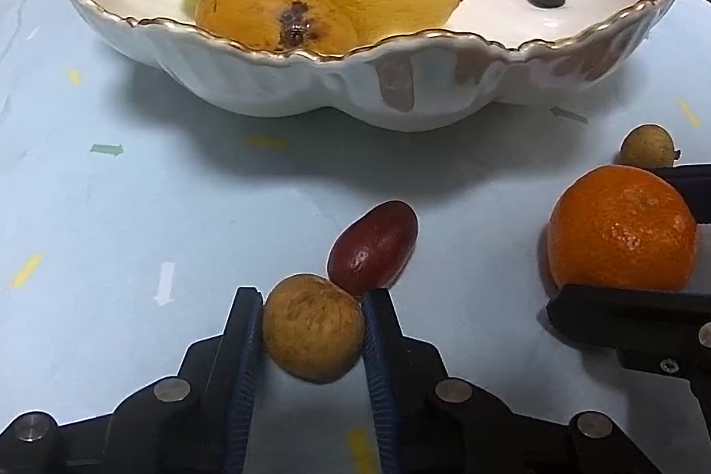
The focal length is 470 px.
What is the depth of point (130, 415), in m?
0.070
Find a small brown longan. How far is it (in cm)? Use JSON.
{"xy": [314, 337], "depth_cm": 10.6}
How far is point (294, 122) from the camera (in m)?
0.177
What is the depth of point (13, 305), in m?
0.134
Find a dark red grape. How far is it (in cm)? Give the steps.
Position in the image: (372, 246)
Edges: (346, 229), (405, 266)
Span in the image = √((405 − 346)² + (266 − 229)²) = 70 px
Physical span ≈ 1.9 cm
Distance = focal length × physical span / span in the image = 470 × 1.9 / 70 = 12.8 cm
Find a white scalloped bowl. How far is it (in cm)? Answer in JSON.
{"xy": [393, 91], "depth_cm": 11.1}
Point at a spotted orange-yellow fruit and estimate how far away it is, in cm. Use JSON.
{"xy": [276, 16], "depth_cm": 13.2}
